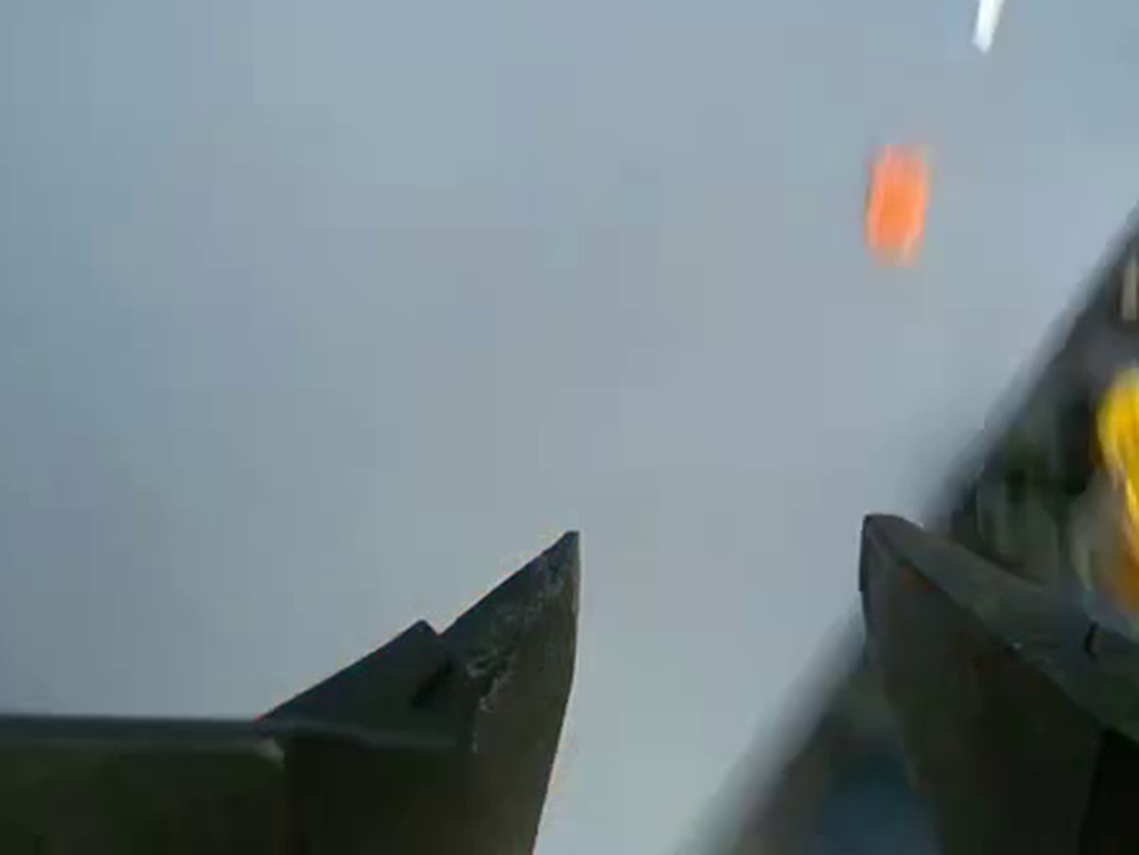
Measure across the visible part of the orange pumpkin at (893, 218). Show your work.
True size ~ 4.2 cm
Edges: (887, 259), (904, 146)
Size in the image = sqrt((904 - 887)**2 + (259 - 146)**2) = 114 px
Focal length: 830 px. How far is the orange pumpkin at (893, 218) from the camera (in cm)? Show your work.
Depth = focal length * true size / size in the image = 830 * 4.2 / 114 = 30.6 cm
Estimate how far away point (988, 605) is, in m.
0.08
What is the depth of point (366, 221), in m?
0.18
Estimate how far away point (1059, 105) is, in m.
0.37
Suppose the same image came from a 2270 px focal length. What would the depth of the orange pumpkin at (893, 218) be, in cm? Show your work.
Depth = focal length * true size / size in the image = 2270 * 4.2 / 114 = 83.6 cm
